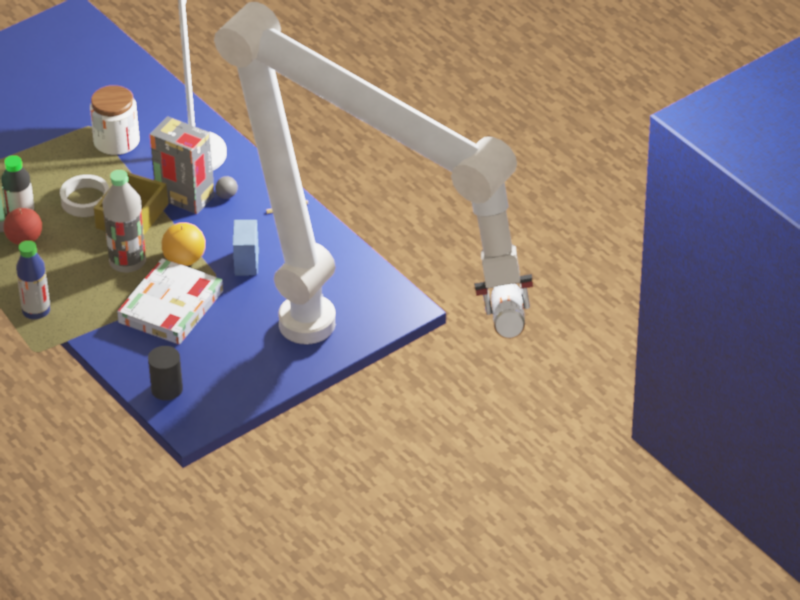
the box seen at column 183, row 163 camera distance:
5.38 meters
distance camera to the ball seen at column 226, row 187:
5.45 meters
Distance (the bottle seen at column 123, row 225, the box seen at column 183, row 163):
0.20 meters
farther item, the bottle seen at column 123, row 225 vs pixel column 146, row 441:
Pixel column 146, row 441
